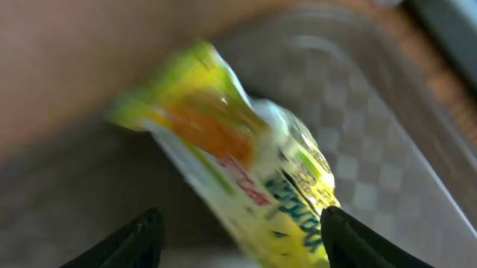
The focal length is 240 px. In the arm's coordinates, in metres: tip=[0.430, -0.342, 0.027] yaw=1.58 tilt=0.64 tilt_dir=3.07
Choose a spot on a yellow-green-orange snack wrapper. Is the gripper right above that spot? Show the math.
Yellow-green-orange snack wrapper: pixel (239, 145)
Going straight down, the gripper lands at: (237, 216)
Offset right in the image ≈ 0.000 m
Offset up in the image ≈ 0.029 m
Image right, in the arm's axes = (cos(yaw), sin(yaw)) = (cos(1.58), sin(1.58)) = (-0.009, 1.000)
Image up, in the arm's axes = (-sin(yaw), cos(yaw)) = (-1.000, -0.009)
Move = offset right · image right + offset up · image up = 0.000 · (-0.009, 1.000) + 0.029 · (-1.000, -0.009) = (-0.029, 0.000) m
Target = tip + move = (0.430, -0.342) + (-0.029, 0.000) = (0.401, -0.342) m
Length of the move = √((-0.029)² + 0.000²) = 0.029 m
Lined up (within 0.02 m)? 0.029 ≥ 0.02, so no
